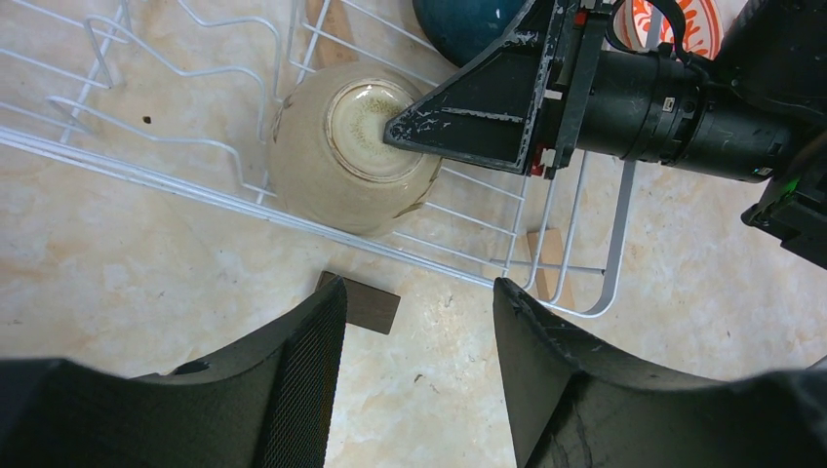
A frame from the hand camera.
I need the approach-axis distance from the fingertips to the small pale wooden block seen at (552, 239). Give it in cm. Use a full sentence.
Along the gripper's pointing direction, the small pale wooden block seen at (552, 239) lies ahead of the fingertips by 15.2 cm.
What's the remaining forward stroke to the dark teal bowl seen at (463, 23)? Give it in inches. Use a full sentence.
In the gripper's forward direction, the gap from the tips to the dark teal bowl seen at (463, 23) measures 9.0 in.
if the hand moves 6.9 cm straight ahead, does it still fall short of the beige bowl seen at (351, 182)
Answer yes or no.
Yes
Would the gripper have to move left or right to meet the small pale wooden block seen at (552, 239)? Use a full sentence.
With the gripper as reference, the small pale wooden block seen at (552, 239) sits to the right.
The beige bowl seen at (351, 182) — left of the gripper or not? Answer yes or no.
Yes
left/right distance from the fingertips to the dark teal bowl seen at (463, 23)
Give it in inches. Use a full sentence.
With respect to the gripper tips, the lateral displacement of the dark teal bowl seen at (463, 23) is 1.2 in to the right.
